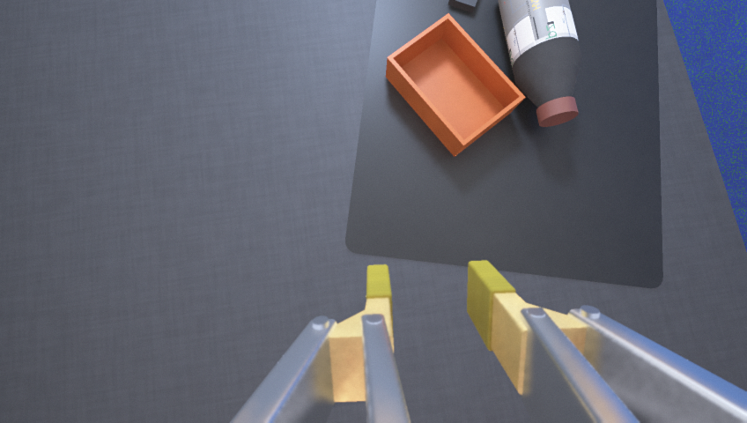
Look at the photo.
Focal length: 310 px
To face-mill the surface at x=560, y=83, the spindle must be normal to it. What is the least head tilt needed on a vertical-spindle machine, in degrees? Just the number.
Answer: 27
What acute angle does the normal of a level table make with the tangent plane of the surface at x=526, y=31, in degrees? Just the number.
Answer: 37
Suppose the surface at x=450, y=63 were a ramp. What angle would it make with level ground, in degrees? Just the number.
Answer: 0
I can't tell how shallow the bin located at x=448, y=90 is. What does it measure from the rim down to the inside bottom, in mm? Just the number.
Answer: 26
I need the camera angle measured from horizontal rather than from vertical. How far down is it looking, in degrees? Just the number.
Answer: 81
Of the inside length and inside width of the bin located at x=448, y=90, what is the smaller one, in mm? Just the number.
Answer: 64
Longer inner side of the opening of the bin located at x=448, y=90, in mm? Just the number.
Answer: 96
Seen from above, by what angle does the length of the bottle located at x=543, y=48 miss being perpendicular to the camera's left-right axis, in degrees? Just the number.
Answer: 12
